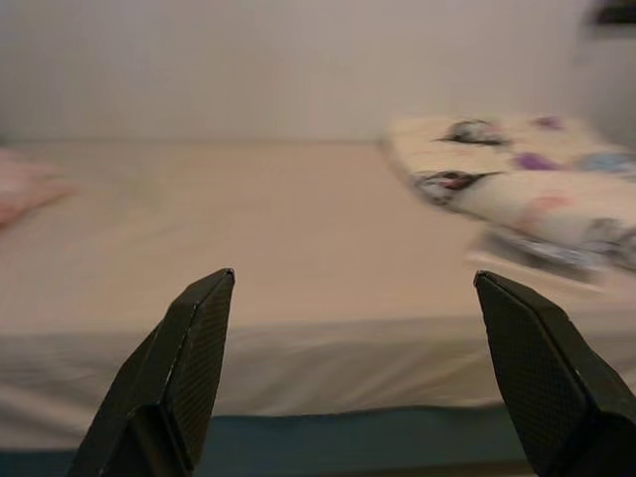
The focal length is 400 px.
the point at (457, 214) range from camera: 88.0 cm
viewer distance to the point at (621, 260): 68.9 cm
depth of the point at (468, 182): 85.4 cm
